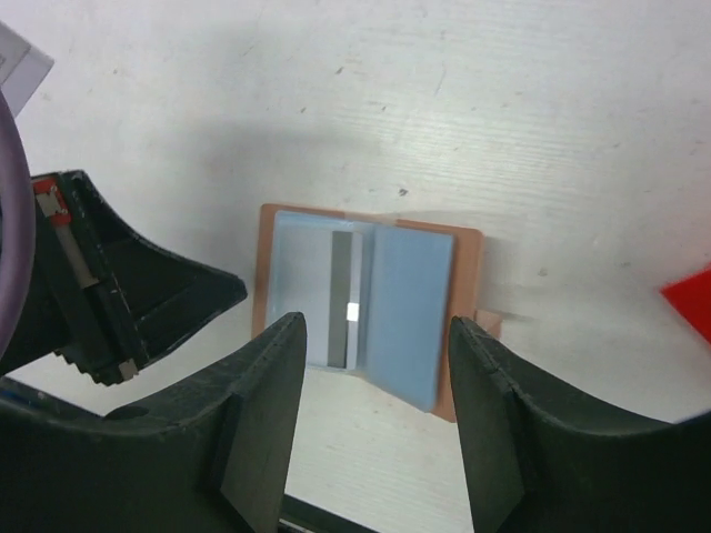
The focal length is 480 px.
**Question:** Does the small white block at (1, 61) need to be pushed right or left to be horizontally centred in the photo?
**Answer:** right

**Question:** Determine if the holder at (406, 300) sits right or left of the small white block at (1, 61) in the picture.
**Answer:** right

**Question:** Image-space vertical direction of the holder at (406, 300) relative to the small white block at (1, 61): up or down?
**Answer:** down

**Question:** Does the holder at (406, 300) lie closer to the camera than the small white block at (1, 61), or farther from it?
**Answer:** farther

